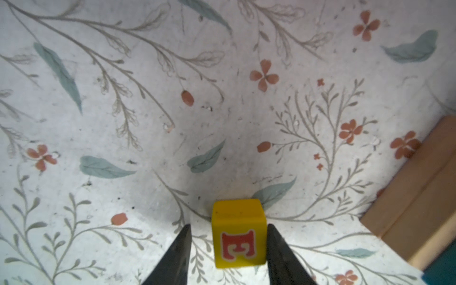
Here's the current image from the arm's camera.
I'm wondering whether the yellow cube near x=239, y=227 is less wide than 4 cm. True or false?
=> true
Let me know the depth of the yellow cube near x=239, y=227. (in cm)
=> 8.4 cm
